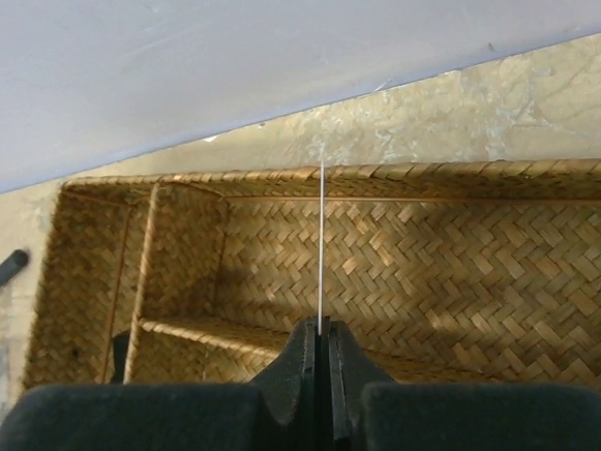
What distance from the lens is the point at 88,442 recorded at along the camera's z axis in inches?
1.25

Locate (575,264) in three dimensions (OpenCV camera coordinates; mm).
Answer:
(122, 17, 190)

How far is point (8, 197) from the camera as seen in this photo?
47.9 cm

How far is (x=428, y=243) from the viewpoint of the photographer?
0.748 feet

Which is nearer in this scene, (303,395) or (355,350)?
(303,395)

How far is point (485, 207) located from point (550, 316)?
0.058 metres

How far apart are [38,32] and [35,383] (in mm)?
219

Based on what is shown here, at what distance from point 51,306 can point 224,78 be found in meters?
0.194

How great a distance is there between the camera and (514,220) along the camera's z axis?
207mm

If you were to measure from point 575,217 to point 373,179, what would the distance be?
3.63 inches

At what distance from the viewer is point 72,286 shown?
32.4 centimetres

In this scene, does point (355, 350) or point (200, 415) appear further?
point (355, 350)

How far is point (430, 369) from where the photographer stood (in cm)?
20.7

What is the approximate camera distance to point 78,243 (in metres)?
0.326

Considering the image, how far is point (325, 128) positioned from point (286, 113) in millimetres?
34

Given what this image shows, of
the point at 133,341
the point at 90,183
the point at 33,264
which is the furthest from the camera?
the point at 33,264

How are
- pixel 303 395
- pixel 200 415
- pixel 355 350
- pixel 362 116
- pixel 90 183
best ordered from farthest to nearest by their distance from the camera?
1. pixel 90 183
2. pixel 362 116
3. pixel 355 350
4. pixel 303 395
5. pixel 200 415

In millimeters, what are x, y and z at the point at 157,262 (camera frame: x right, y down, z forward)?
(-80, 21, 258)

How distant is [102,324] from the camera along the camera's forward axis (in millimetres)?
344

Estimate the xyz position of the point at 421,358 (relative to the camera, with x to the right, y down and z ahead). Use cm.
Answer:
(6.1, 6.6, 21.9)

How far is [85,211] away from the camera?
1.075 ft

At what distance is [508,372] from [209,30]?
21.2 centimetres

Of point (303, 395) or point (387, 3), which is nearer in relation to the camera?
point (303, 395)
